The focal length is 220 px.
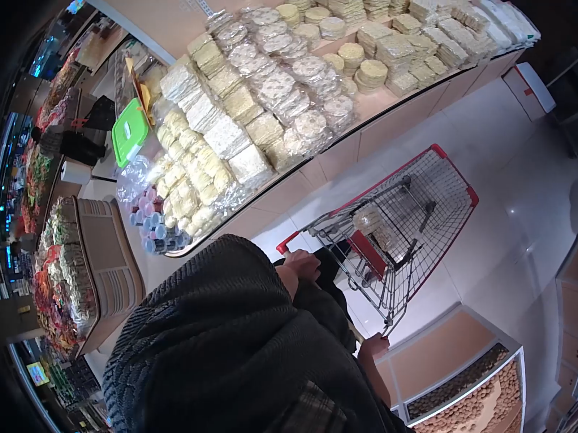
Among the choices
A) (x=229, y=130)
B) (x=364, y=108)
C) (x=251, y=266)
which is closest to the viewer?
(x=251, y=266)

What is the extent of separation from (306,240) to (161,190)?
3.384 feet

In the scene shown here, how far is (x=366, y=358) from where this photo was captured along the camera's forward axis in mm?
555

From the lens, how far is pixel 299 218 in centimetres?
164.6

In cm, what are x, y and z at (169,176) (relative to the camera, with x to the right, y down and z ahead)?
(-52.5, -17.5, 85.6)

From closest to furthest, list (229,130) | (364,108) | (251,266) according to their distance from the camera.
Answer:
(251,266)
(229,130)
(364,108)

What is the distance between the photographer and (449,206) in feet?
3.172

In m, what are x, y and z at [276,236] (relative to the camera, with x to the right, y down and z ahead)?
(-0.089, 0.143, 1.564)

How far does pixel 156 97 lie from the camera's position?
0.719 metres

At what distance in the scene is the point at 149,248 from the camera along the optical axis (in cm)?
89.3

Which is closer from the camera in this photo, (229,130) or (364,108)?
(229,130)

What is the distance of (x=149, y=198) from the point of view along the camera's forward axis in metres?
0.866

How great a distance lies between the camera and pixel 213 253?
0.930 ft

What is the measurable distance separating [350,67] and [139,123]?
969 millimetres

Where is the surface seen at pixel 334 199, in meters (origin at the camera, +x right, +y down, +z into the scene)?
(0.366, -0.141, 1.743)

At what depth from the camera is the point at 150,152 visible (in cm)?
84.3

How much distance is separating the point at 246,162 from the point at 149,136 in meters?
0.499

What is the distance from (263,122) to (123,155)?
25.72 inches

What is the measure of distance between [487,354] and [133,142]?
6.726ft

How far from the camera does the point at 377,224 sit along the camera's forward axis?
3.356 feet

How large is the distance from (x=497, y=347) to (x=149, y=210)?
193.4 cm

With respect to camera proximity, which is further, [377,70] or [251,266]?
[377,70]
